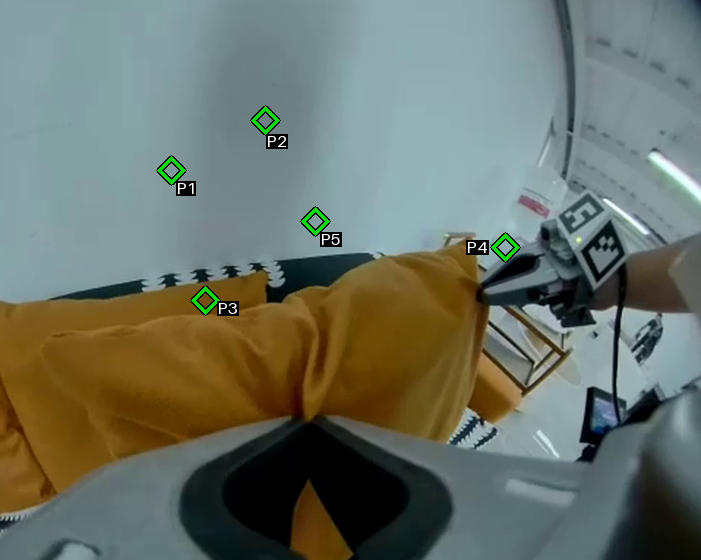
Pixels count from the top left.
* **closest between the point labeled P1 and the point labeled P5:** The point labeled P1
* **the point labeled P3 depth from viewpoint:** 31.1 centimetres
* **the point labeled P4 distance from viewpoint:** 126.1 centimetres
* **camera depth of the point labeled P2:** 36.0 centimetres
